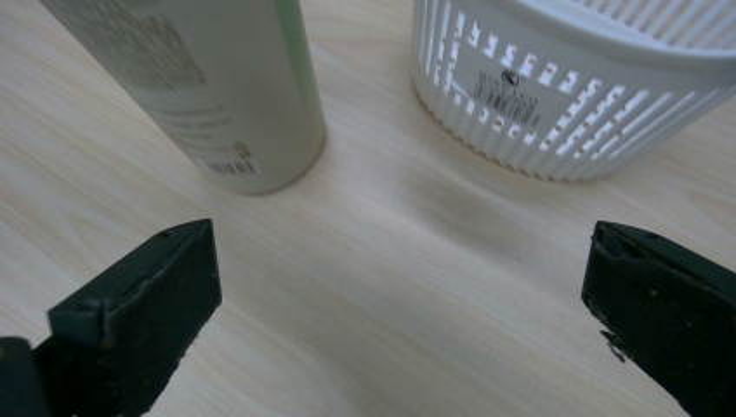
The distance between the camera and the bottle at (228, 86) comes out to 13 cm.
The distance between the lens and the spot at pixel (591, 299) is 8 cm.
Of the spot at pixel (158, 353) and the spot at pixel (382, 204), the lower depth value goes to the spot at pixel (158, 353).
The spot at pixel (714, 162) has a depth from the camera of 21 cm.
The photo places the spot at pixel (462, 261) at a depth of 19 cm.
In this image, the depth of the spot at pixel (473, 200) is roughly 21 cm.
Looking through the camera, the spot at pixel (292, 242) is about 20 cm away.
